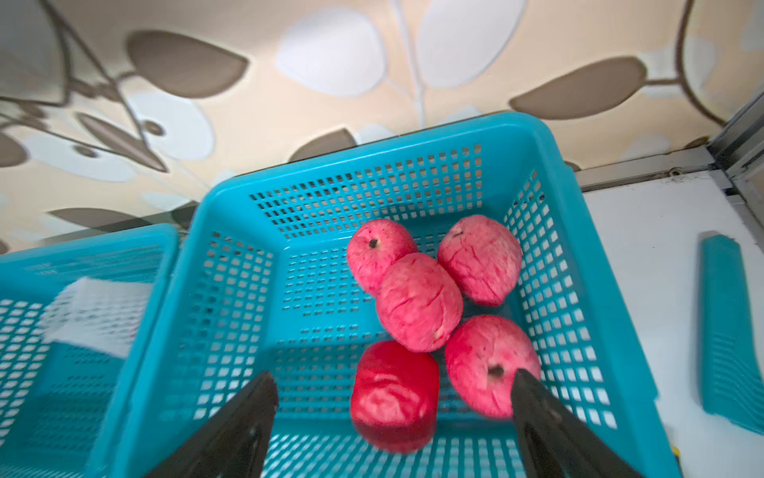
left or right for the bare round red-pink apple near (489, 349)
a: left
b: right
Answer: b: right
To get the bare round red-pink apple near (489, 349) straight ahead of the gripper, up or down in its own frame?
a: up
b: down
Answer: b: down
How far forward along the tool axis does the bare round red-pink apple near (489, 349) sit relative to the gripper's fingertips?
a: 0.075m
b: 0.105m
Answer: a: 0.075m
